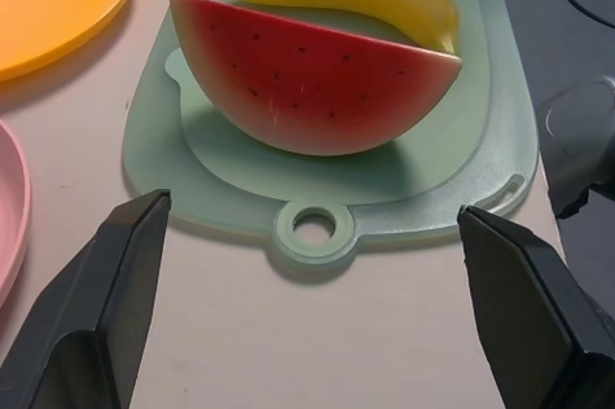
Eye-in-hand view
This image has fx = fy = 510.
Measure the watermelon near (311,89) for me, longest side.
about 11 centimeters
